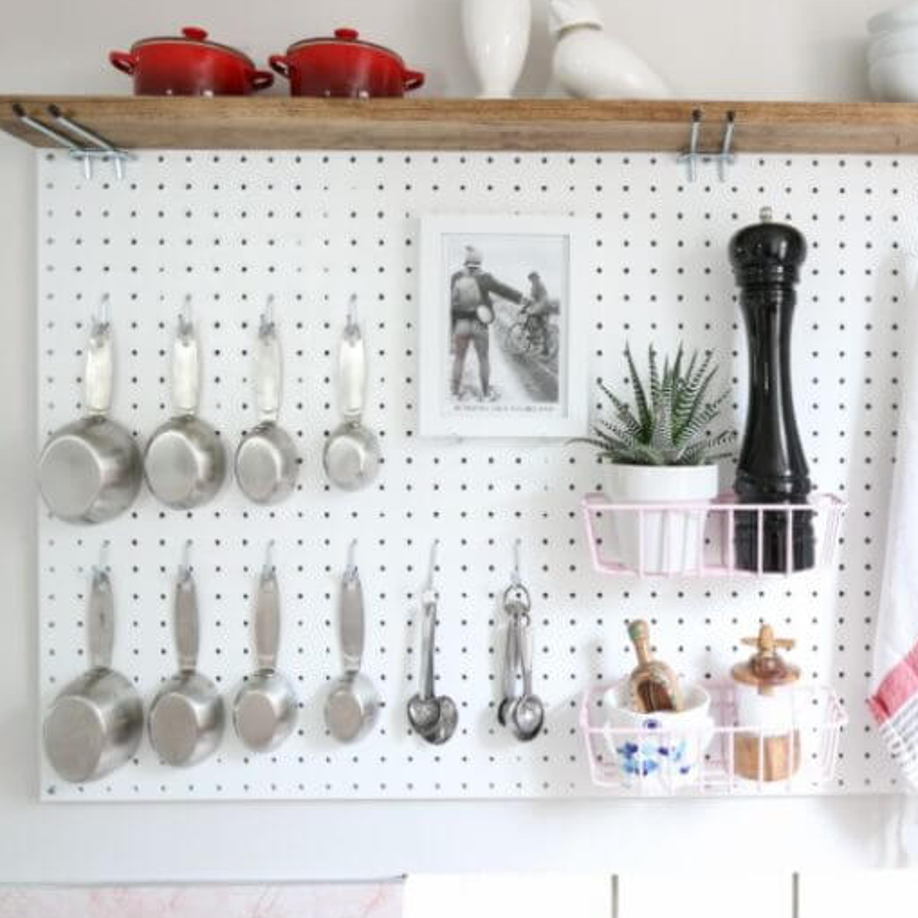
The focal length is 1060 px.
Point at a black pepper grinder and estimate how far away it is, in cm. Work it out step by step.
Pixel: (769, 401)
Edges: (765, 210), (776, 570)
Apparent size = sqrt((776 - 765)^2 + (570 - 210)^2) = 360 px
True size ≈ 33.0 cm
Distance from the camera = focal length * true size / apparent size = 1060 * 33.0 / 360 = 97.2 cm
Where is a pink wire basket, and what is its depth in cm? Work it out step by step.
Pixel: (715, 747)
Edges: (587, 752), (839, 742)
Apparent size = sqrt((839 - 587)^2 + (752 - 742)^2) = 252 px
True size ≈ 23.5 cm
Distance from the camera = focal length * true size / apparent size = 1060 * 23.5 / 252 = 98.8 cm
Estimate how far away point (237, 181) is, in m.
1.039
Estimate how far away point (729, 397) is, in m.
1.035
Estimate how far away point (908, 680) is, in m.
0.981
